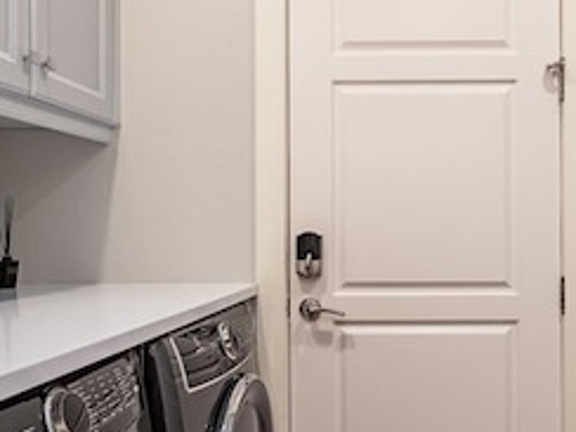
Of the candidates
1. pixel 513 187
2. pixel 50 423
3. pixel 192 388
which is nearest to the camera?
pixel 50 423

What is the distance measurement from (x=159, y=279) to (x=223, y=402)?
0.67 meters

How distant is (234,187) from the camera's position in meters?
2.27

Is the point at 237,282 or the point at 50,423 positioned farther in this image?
the point at 237,282

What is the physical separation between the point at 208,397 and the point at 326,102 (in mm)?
921

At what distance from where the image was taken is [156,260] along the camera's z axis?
2.29 m

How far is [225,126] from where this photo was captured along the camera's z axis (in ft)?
7.46

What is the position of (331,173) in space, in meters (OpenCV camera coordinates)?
(0.13, -0.12, 2.17)

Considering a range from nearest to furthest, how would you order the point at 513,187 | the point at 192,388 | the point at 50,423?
the point at 50,423
the point at 192,388
the point at 513,187

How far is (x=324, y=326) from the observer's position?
2166 millimetres

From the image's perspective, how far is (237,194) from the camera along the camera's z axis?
89.1 inches

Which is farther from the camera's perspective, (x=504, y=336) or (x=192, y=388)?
(x=504, y=336)

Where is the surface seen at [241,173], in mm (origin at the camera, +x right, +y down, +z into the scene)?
(-120, -120, 2263)

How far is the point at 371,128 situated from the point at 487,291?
0.56 meters

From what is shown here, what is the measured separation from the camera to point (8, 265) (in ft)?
6.94

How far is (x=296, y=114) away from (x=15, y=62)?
75 centimetres

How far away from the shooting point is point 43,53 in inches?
72.8

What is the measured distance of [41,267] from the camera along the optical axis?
234 cm

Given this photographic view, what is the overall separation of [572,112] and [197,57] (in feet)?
3.53

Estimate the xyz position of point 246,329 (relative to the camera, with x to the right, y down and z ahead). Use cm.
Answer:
(-10, 30, 206)

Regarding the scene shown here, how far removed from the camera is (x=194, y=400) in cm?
154

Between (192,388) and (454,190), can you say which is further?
(454,190)

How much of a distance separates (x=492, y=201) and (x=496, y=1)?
56 cm
